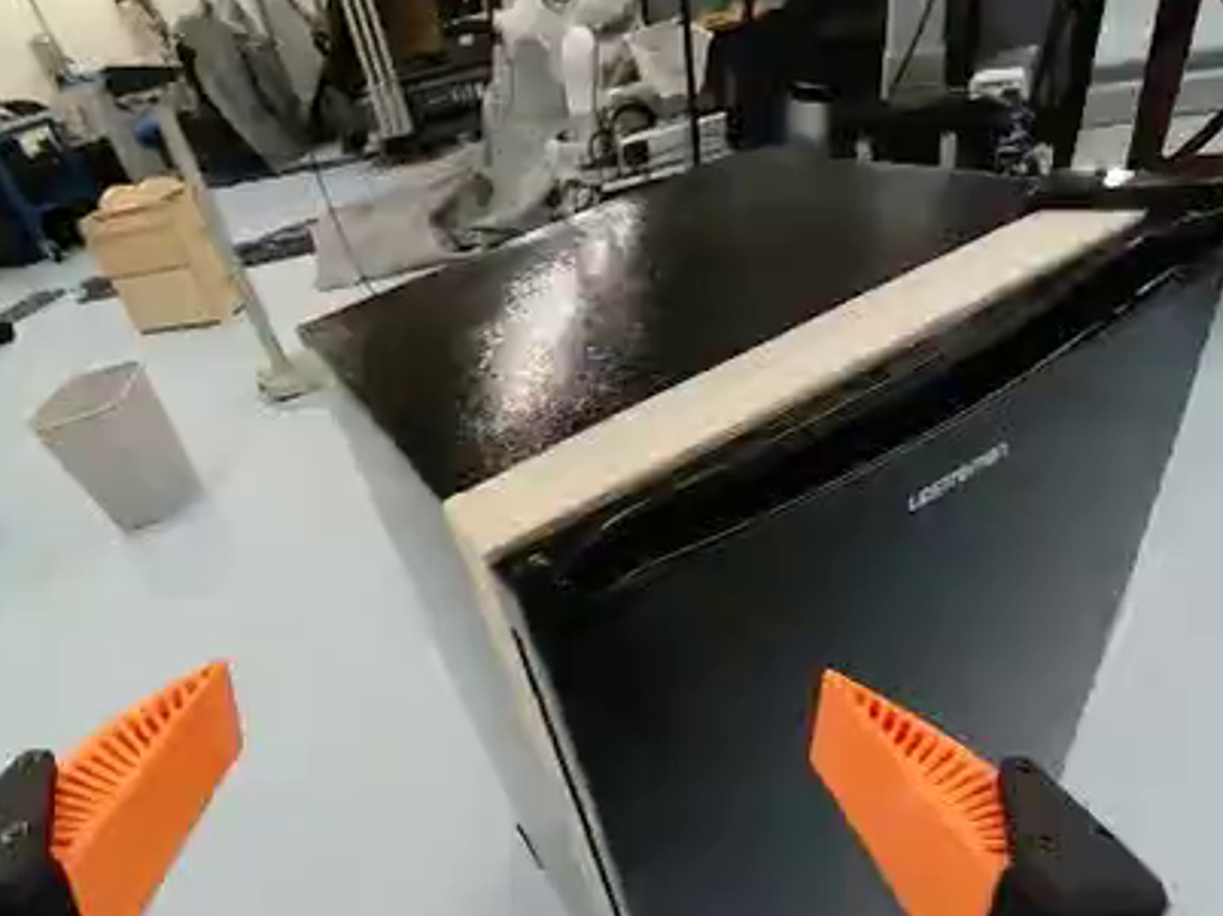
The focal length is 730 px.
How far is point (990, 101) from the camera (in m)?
1.443
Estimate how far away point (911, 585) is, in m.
0.401
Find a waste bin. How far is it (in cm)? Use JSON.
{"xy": [101, 424], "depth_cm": 181.9}
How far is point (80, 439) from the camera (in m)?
1.816
